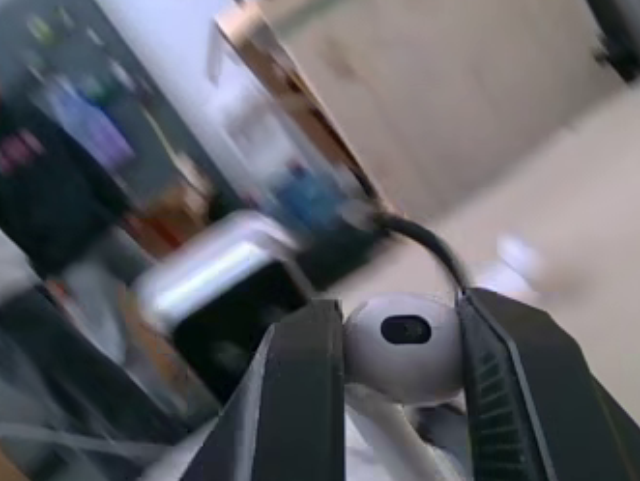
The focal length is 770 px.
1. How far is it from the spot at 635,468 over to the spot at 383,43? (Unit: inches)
39.3 in
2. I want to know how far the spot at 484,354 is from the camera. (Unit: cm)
8.4 cm
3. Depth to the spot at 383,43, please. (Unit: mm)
1019 mm
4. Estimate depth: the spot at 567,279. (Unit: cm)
50.8 cm
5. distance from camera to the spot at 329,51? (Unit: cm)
102.7 cm
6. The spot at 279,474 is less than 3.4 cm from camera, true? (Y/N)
N
